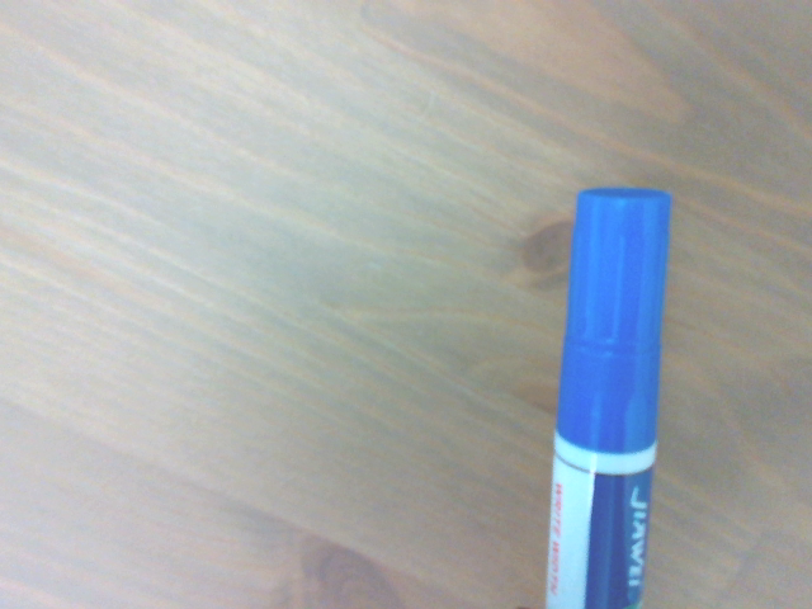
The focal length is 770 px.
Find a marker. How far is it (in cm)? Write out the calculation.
Location: (610, 362)
Edges: (560, 396), (656, 402)
Span in pixels = √((656 - 560)² + (402 - 396)²) = 96 px
True span ≈ 1.6 cm
Distance = focal length · true span / span in pixels = 770 · 1.6 / 96 = 12.8 cm
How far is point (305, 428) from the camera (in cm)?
15.1
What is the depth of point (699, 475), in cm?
15.8
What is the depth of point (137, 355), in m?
0.147
